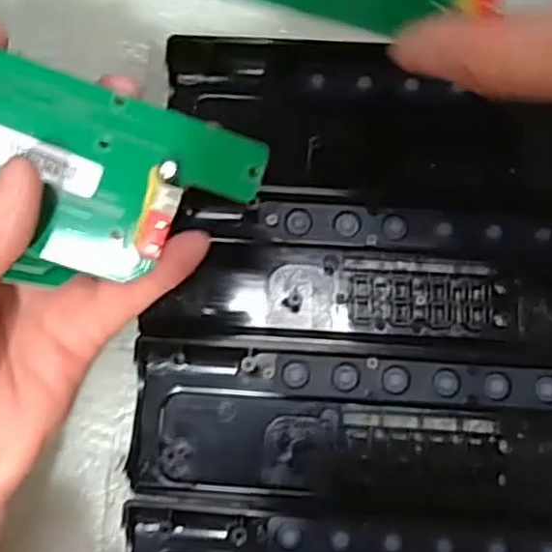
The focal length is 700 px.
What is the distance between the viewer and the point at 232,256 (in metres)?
0.319

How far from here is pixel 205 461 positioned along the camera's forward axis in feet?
1.003

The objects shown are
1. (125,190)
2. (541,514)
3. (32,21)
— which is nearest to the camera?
(125,190)

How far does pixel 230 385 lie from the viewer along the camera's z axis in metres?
0.310

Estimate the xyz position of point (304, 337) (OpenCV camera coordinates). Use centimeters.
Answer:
(1.2, 2.8, 31.4)

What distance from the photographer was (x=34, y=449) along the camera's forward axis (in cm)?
21.9

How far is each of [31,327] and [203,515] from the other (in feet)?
0.417

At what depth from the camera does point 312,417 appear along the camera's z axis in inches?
12.16

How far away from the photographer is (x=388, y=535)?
0.300 meters

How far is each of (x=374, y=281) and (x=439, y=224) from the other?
1.58 inches

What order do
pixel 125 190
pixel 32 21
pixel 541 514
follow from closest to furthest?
1. pixel 125 190
2. pixel 541 514
3. pixel 32 21

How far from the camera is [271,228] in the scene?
0.319m

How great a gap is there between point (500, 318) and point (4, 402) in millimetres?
209

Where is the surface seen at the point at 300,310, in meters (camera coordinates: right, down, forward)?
(0.011, 0.016, 0.317)

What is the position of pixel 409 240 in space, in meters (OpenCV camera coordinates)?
(0.061, -0.016, 0.319)

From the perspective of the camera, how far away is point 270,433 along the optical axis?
308 mm

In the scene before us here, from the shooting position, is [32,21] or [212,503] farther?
[32,21]

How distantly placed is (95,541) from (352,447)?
12.1 centimetres

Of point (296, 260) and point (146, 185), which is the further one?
point (296, 260)

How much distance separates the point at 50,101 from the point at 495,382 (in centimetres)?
21.6

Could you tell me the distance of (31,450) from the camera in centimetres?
21.9

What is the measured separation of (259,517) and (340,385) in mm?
67
